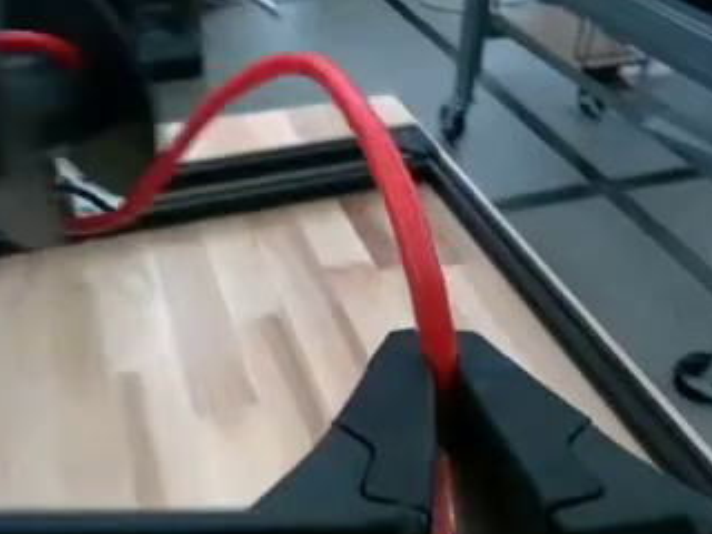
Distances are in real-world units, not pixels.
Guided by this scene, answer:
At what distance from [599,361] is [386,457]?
488mm

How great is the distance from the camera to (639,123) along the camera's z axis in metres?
1.55

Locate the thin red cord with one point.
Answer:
(366, 141)

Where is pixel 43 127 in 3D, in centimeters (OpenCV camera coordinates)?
(-7.7, -3.4, 17.7)

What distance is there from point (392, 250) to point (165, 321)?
202 mm

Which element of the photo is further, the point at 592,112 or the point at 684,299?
the point at 592,112

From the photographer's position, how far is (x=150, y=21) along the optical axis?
8.391 ft

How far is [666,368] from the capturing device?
1625 millimetres

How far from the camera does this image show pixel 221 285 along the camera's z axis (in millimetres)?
587

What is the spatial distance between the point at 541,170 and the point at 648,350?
78.8 centimetres

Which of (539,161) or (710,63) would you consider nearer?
(710,63)

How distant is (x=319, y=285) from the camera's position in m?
0.59

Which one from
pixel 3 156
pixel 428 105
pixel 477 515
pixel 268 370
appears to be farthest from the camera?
pixel 428 105

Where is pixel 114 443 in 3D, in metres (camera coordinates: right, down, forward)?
(-0.155, 0.113, 0.465)

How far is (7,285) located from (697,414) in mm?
1425

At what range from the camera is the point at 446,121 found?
2.39 metres

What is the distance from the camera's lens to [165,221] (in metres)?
0.65

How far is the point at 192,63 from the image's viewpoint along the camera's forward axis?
261.2 cm
